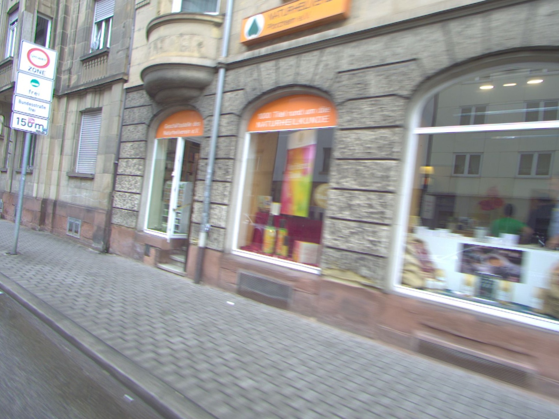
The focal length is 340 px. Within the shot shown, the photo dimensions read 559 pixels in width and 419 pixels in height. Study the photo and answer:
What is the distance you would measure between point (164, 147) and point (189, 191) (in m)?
1.27

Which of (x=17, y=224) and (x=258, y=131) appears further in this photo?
(x=17, y=224)

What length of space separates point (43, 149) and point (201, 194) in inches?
307

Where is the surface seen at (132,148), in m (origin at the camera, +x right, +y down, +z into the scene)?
(-3.35, -1.33, 8.14)

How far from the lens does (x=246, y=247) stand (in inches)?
255

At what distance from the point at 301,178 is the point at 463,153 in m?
4.79

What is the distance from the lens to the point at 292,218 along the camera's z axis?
607cm

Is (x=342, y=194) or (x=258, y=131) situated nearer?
(x=342, y=194)

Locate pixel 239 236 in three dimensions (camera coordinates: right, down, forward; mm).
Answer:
(-721, 476, 6247)

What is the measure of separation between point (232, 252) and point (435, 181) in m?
6.59

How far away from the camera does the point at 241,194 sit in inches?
239

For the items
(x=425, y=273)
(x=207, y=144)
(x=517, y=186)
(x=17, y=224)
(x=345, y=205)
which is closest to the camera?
(x=425, y=273)

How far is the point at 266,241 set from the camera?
5960 mm

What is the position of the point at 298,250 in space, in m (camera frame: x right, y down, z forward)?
(0.30, 0.62, 5.29)

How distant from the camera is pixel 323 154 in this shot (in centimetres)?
1142

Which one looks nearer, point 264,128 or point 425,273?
point 425,273

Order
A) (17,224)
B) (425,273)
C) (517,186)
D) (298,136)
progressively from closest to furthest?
(425,273)
(298,136)
(517,186)
(17,224)

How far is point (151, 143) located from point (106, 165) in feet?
5.56

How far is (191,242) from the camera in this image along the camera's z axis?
6.46 meters

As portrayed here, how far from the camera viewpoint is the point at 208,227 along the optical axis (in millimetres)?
6176

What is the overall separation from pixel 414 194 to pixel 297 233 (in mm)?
2038

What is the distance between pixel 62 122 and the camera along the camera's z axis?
1082 centimetres

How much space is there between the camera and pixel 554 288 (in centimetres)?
327
